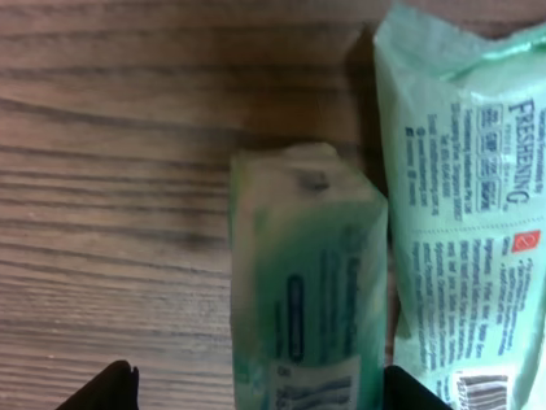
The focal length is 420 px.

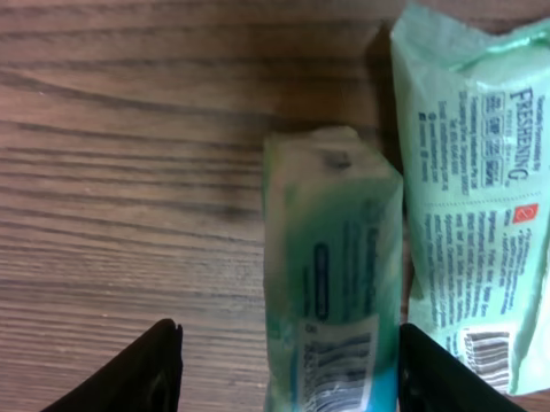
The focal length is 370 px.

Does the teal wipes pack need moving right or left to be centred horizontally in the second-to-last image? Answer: left
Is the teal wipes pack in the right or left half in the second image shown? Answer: right
